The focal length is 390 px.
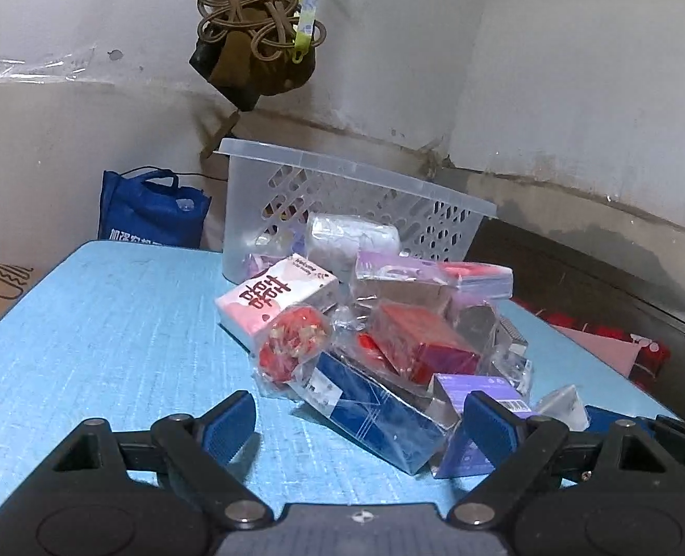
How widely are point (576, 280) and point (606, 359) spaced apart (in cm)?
30.4

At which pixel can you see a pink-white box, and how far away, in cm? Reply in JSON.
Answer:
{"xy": [276, 299], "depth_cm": 24.1}

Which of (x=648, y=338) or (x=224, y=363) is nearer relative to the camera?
(x=224, y=363)

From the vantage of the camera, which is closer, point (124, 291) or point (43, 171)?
point (124, 291)

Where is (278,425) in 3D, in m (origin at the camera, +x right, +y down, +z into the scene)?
(-0.032, 0.071, 0.177)

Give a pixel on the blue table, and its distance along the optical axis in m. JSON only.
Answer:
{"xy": [99, 335], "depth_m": 0.211}

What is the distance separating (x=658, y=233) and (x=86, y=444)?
4.084ft

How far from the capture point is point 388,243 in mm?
288

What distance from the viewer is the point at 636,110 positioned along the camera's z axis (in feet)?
2.838

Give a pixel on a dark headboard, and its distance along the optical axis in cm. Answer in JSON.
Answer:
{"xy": [609, 299], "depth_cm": 91.0}

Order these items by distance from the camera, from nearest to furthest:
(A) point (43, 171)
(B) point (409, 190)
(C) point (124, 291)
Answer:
(C) point (124, 291), (B) point (409, 190), (A) point (43, 171)

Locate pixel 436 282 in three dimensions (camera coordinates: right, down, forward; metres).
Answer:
(0.060, 0.003, 0.242)

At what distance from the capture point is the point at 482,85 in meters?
1.311

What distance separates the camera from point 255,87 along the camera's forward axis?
745 millimetres

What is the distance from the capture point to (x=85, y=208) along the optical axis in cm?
77.5

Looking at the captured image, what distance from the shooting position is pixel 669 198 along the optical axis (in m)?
0.808

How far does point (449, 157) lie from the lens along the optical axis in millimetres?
1436

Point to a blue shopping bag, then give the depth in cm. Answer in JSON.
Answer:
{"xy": [151, 210], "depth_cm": 75.9}

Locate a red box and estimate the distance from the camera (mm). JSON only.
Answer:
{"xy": [422, 345], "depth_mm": 183}

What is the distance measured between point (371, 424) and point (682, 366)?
107.1 centimetres

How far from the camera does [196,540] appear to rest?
47 millimetres

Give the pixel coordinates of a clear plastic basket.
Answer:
[359,189]

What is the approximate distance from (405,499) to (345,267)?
0.169m
